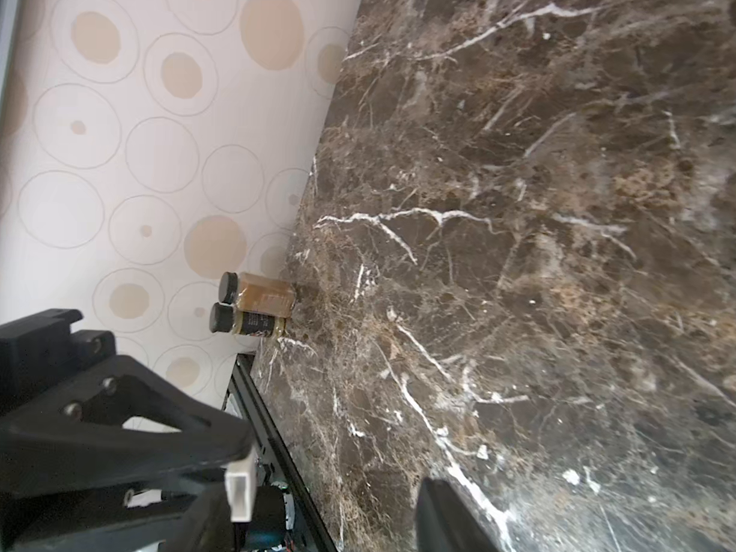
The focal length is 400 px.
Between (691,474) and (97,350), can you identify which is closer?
(97,350)

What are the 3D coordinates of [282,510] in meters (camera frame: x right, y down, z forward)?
(-0.105, 0.264, 0.480)

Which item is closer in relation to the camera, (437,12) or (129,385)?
(129,385)

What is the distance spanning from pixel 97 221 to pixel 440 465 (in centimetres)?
55.6

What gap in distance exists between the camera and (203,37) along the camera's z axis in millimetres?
566

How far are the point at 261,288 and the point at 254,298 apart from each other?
1.8 cm

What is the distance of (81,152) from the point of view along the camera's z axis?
0.53 metres

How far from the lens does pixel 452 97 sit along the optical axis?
1.331 feet

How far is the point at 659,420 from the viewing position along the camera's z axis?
0.765ft

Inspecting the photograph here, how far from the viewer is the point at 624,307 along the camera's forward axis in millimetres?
256

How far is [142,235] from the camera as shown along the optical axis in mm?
597

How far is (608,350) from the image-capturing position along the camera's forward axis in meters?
0.26

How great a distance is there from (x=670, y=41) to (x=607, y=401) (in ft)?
0.67

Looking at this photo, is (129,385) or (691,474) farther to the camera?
(691,474)

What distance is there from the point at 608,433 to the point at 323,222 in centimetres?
41.0

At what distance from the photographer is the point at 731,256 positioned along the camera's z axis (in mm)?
223

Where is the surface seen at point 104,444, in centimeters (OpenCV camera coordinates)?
(-8.9, 5.3, 12.7)

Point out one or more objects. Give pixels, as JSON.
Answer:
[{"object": "cover", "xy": [239, 490]}]
